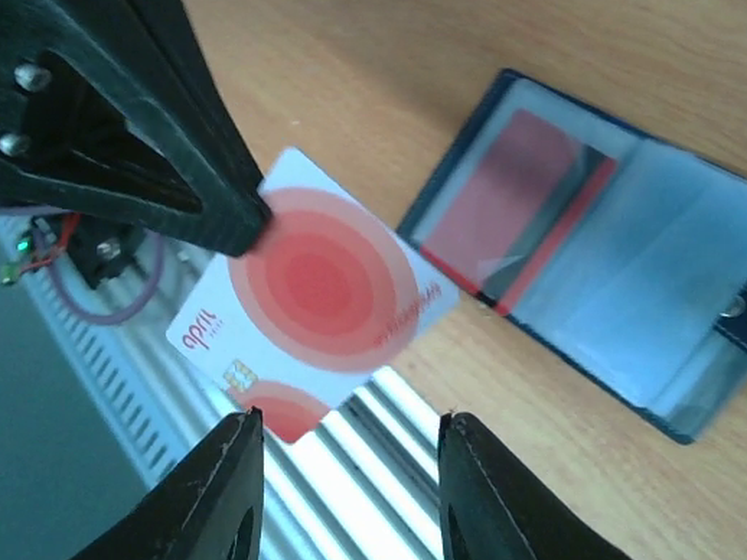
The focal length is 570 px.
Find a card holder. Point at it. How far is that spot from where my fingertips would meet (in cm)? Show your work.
Where the fingertips would meet: pixel (350, 441), depth: about 9.5 cm
Card holder: pixel (636, 257), depth: about 23.1 cm
Ahead = object depth - fingertip depth = 23.1 - 9.5 = 13.6 cm
Right of the fingertips: about 11.8 cm
Down from the fingertips: about -2.7 cm
Distance = sqrt(ahead^2 + right^2 + down^2) = sqrt(13.6^2 + 11.8^2 + (-2.7)^2) = 18.2 cm
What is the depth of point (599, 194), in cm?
24.6
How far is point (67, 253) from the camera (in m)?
0.417
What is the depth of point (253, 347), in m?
0.163
